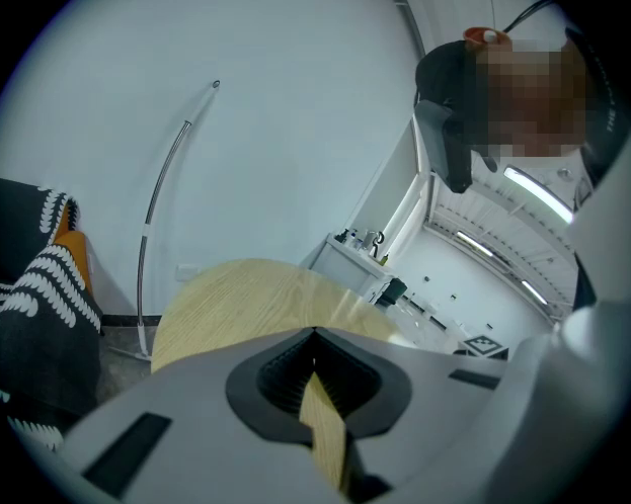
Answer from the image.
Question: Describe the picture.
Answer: A fisheye view past a grey and black gripper shows a light wooden table, a pale wall with a thin metal pole, patterned dark fabric on the left and a person wearing a dark cap at the upper right.

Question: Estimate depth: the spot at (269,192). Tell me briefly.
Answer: Around 25.7 inches.

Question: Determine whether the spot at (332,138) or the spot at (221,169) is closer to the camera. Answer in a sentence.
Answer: That would be the spot at (221,169).

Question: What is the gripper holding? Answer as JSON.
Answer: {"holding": null}

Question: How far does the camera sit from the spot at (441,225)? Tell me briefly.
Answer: 150.0 inches or so.

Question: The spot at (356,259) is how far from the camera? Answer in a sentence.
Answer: I'd say 39.1 inches.

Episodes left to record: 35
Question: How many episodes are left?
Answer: 35 episodes

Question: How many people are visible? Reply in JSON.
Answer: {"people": 1}

